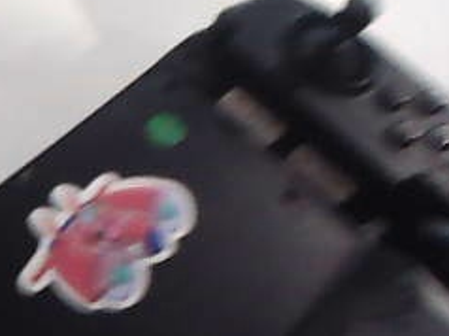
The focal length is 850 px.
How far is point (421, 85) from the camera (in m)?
0.262
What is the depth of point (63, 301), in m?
0.203
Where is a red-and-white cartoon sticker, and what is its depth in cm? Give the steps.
Pixel: (104, 235)
Opposite edges: (31, 230), (172, 253)
Span in pixels = sqrt((172 - 31)^2 + (253 - 230)^2) = 143 px
Physical span ≈ 3.7 cm
Depth = focal length * physical span / span in pixels = 850 * 3.7 / 143 = 22.0 cm
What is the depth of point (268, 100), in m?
0.251
